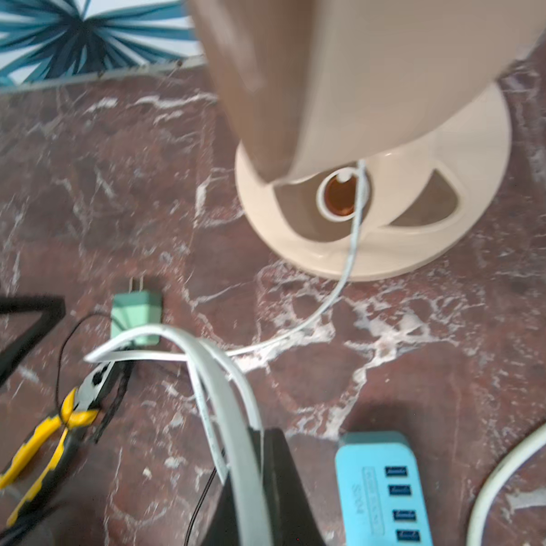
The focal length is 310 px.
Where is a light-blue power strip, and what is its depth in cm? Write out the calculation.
Location: (375, 461)
Edge pixels: (340, 497), (420, 485)
Size in the image = √((420 − 340)² + (497 − 485)²) = 81 px
Real size ≈ 4.9 cm
Distance = focal length × real size ÷ size in the image = 310 × 4.9 ÷ 81 = 18.8 cm
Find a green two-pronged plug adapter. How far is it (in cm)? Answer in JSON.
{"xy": [136, 310], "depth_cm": 28.3}
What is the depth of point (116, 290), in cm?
33.0
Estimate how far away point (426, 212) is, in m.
0.23
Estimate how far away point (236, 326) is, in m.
0.28
